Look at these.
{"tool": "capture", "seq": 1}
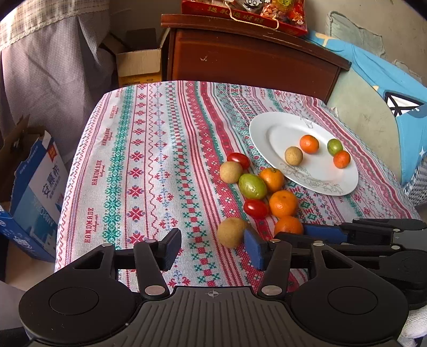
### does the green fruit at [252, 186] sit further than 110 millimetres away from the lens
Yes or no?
Yes.

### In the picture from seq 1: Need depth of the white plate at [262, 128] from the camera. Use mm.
311 millimetres.

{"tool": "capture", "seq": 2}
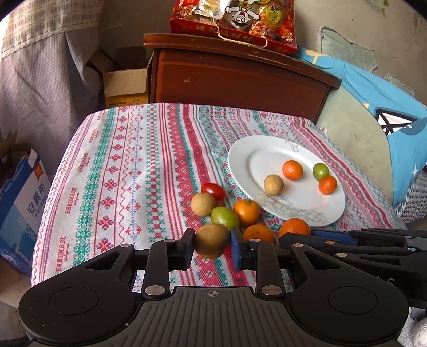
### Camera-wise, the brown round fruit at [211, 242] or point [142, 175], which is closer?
The brown round fruit at [211, 242].

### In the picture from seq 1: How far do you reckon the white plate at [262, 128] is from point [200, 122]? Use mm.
101 millimetres.

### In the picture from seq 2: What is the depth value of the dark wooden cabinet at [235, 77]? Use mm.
384 millimetres.

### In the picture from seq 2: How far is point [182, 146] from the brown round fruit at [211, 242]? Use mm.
207 millimetres.

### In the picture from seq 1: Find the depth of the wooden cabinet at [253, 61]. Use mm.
379 millimetres.

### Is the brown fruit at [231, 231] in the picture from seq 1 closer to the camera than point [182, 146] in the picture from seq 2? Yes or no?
Yes.

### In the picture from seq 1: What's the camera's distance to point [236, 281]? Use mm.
156 millimetres.

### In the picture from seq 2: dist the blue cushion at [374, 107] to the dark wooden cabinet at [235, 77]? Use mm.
331 millimetres.

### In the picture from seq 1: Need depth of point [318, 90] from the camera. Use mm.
460 millimetres.

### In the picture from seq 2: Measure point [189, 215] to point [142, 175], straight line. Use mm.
84 millimetres.

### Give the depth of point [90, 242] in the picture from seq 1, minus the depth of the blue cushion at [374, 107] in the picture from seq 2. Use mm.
-167 millimetres.

